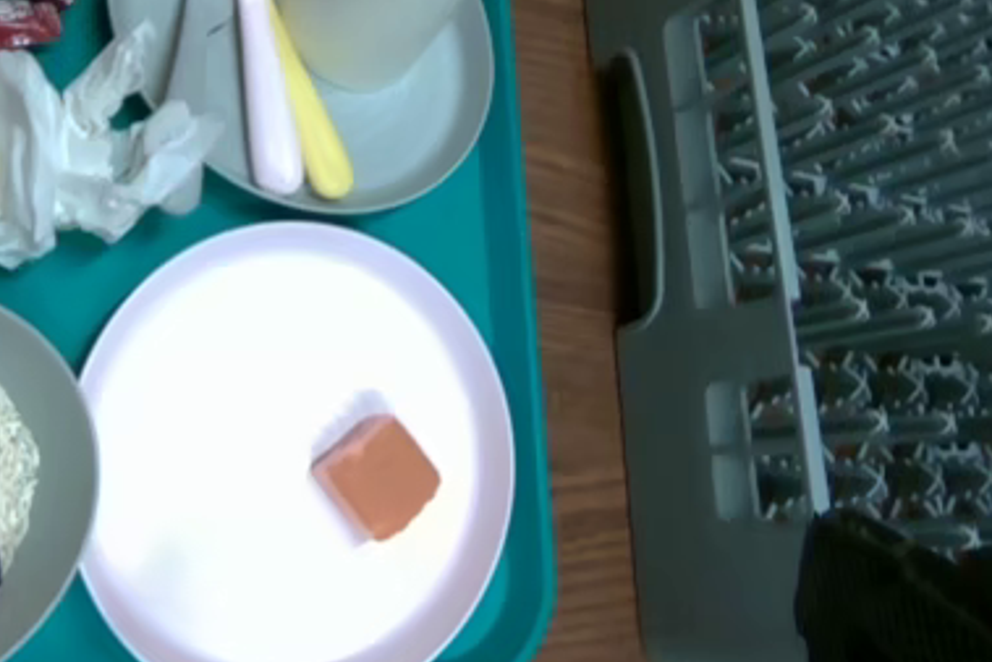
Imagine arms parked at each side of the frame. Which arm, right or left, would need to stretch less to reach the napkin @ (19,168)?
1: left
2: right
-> 1
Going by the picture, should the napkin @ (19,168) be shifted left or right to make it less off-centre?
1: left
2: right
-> 2
